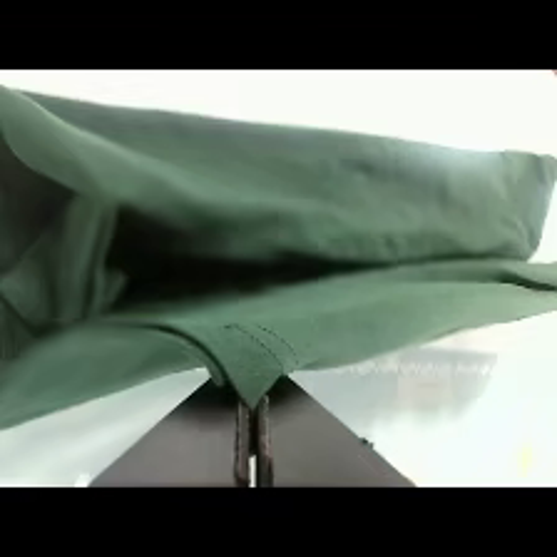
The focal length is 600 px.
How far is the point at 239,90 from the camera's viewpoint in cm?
35.9

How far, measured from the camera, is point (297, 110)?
1.299ft

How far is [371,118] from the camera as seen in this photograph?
0.452 meters

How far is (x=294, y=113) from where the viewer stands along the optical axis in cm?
39.5
